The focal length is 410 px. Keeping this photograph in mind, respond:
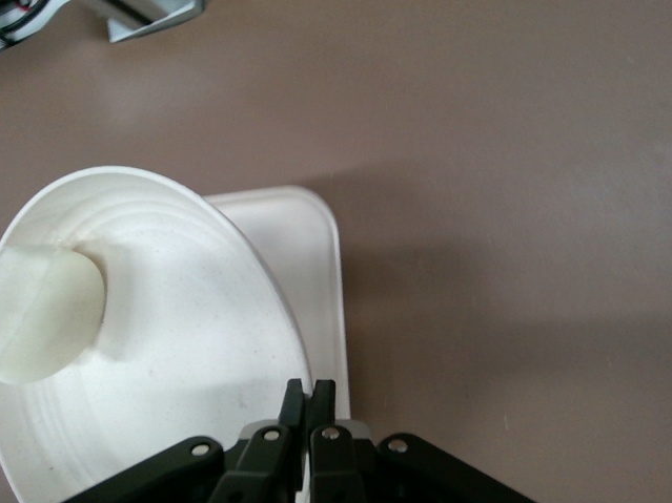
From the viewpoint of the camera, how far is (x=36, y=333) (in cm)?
18.5

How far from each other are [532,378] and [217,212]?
18.7 cm

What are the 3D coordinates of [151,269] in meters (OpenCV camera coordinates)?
(-0.086, 0.008, 0.189)

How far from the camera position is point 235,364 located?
0.179 meters

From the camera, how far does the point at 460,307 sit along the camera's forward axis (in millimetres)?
232

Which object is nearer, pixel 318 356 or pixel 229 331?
pixel 229 331

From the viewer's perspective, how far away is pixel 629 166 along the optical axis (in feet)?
0.662

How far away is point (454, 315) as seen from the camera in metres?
0.233

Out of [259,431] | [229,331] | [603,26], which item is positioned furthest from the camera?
[603,26]

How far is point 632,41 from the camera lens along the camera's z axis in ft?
0.655

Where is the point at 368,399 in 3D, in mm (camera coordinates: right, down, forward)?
(20, 92, 252)

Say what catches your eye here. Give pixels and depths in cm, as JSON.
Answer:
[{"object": "tray", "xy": [314, 263], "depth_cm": 25.5}, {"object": "bun", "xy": [41, 315], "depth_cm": 18.6}, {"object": "plate", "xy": [178, 347], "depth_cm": 19.0}]

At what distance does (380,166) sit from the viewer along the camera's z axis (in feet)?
0.804

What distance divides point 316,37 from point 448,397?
9.27 inches

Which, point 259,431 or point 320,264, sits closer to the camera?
point 259,431

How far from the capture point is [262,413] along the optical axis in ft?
0.573

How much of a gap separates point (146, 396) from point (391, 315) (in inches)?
5.47

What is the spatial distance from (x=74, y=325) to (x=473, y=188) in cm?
21.9
